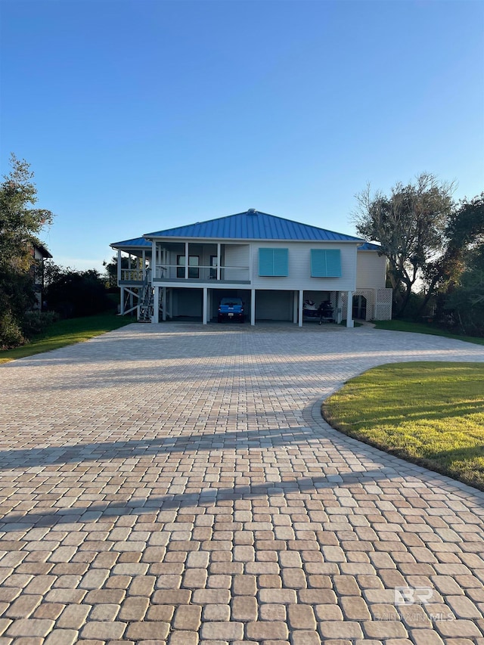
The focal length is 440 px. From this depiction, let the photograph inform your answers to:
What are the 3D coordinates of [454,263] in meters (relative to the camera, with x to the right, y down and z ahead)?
(15.58, -4.32, 32.31)

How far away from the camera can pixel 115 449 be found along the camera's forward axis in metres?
5.22

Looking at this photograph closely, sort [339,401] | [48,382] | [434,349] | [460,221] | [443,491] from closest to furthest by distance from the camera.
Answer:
1. [443,491]
2. [339,401]
3. [48,382]
4. [434,349]
5. [460,221]

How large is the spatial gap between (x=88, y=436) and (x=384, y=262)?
3242cm

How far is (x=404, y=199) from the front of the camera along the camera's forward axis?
3322cm

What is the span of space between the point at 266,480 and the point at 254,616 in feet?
6.29

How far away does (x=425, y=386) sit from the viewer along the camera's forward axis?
8.86 meters

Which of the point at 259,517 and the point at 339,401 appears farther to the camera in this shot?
the point at 339,401

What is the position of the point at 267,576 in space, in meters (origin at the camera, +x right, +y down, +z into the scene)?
(0.16, 1.63, 2.83)

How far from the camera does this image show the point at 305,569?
292 centimetres

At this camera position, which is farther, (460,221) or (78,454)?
(460,221)

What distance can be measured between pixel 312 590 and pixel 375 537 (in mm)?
857

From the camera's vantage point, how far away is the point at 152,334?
2036 cm

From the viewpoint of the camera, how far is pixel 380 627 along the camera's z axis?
2.43 m

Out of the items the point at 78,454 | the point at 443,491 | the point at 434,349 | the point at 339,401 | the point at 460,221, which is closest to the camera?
the point at 443,491

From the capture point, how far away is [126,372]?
1096cm

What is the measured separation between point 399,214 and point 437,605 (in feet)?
111

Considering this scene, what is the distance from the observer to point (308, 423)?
21.4 feet

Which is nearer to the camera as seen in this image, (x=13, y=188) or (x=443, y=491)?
(x=443, y=491)

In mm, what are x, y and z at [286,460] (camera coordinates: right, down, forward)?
(504, 1542, 4945)

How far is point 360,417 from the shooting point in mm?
6570

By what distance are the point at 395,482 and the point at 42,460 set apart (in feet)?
12.3

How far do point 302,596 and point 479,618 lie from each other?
0.99m
